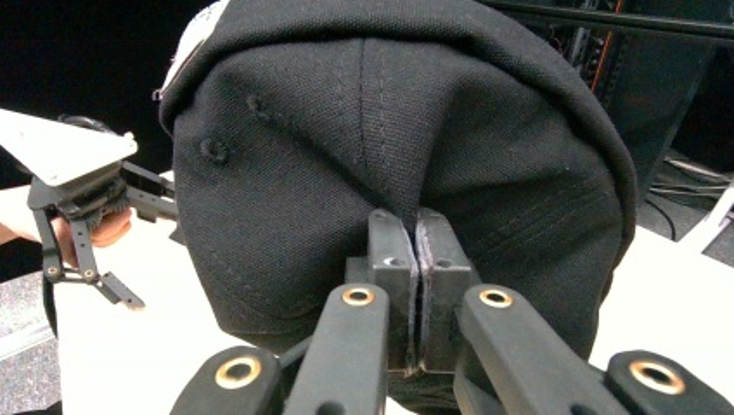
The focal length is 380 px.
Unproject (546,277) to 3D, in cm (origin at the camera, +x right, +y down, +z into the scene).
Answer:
(5.9, 2.2, 12.1)

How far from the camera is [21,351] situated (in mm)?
1075

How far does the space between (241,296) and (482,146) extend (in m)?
0.080

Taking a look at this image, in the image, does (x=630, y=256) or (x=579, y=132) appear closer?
(x=579, y=132)

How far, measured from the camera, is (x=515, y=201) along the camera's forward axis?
0.359 ft

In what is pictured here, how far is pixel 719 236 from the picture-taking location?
135.6cm

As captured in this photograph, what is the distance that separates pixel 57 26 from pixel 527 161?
1185 millimetres

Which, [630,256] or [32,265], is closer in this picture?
[630,256]

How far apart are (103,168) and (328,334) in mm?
315

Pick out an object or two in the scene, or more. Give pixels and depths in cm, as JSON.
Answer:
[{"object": "cap", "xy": [390, 130], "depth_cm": 9.0}]

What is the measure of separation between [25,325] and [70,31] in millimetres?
869

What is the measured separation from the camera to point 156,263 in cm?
46.0

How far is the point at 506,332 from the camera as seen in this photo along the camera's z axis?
0.061 meters

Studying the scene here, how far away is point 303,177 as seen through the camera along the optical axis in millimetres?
100

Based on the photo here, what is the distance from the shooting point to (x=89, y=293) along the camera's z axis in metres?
0.427

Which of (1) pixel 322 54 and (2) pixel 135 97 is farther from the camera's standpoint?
(2) pixel 135 97

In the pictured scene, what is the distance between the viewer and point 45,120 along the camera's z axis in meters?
0.256

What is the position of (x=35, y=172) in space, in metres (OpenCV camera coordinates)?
(-0.222, -0.025, 0.251)
